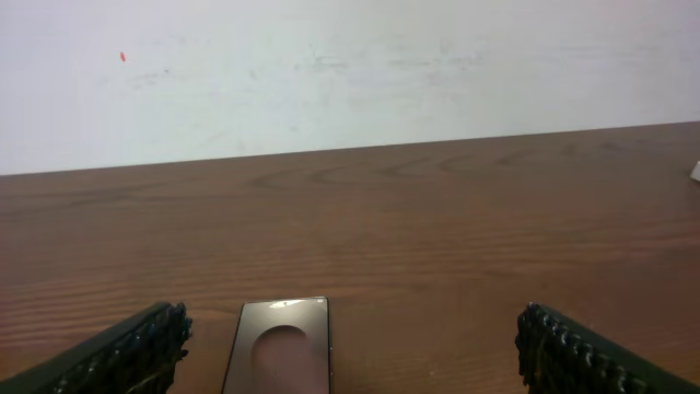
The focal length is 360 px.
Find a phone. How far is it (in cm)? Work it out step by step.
Pixel: (280, 364)
Edge pixels: (233, 345), (330, 345)
Size in the image = 330 - 233 = 97 px
Actual size: about 7.8 cm
Distance = focal length * actual size / size in the image = 360 * 7.8 / 97 = 28.9 cm
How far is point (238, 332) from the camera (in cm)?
29.4
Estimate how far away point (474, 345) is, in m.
0.28
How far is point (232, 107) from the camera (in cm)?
55.7
